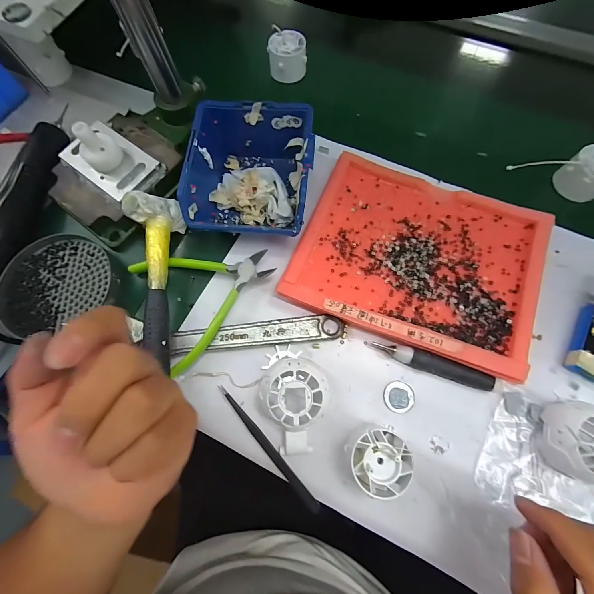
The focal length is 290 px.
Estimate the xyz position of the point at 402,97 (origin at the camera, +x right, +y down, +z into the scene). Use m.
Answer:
(0.373, -0.709, 1.027)

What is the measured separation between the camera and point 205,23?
61.1 cm

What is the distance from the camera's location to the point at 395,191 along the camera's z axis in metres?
0.322

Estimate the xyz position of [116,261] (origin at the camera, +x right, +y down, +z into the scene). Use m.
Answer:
(-0.194, -0.038, 0.310)

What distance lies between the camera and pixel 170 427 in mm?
153

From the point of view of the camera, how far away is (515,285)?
28.1 centimetres

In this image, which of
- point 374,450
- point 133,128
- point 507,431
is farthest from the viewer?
point 133,128

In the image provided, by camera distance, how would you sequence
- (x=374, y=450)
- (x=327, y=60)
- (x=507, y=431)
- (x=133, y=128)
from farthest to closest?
(x=327, y=60)
(x=133, y=128)
(x=507, y=431)
(x=374, y=450)

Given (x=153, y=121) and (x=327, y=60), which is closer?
(x=153, y=121)

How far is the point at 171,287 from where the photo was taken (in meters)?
0.302

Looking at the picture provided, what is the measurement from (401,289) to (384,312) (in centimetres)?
3.2

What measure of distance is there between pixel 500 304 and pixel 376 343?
12.3 centimetres

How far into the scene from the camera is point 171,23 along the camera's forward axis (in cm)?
59.8

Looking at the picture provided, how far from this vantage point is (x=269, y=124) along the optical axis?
31.3 cm

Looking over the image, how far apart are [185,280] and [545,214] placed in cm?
37.7

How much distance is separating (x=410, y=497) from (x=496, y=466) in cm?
7.9

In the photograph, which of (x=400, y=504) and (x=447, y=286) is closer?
(x=400, y=504)

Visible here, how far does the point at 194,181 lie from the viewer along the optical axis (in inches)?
11.46

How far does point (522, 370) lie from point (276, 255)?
0.247 meters

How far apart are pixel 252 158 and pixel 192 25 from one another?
507 millimetres

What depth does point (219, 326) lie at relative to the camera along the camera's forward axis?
10.99 inches

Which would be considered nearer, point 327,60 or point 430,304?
point 430,304

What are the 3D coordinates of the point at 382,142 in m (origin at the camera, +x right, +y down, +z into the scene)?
(0.321, -0.582, 1.087)
